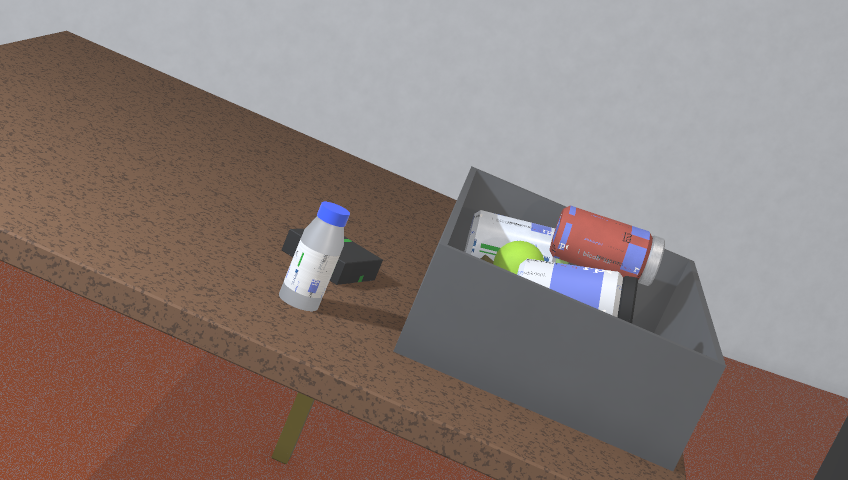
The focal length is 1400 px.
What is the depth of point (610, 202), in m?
5.231
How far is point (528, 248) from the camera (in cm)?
155.6
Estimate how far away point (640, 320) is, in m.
1.749
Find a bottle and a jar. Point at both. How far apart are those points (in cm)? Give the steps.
Bottle: at (315, 258), depth ≈ 137.0 cm
Jar: at (606, 245), depth ≈ 158.9 cm
Difference across the image ≈ 31.4 cm
Depth difference = 158.9 - 137.0 = 21.9 cm
Straight-line distance = √(difference across the image² + depth difference²) = √(31.4² + 21.9²) = 38.3 cm
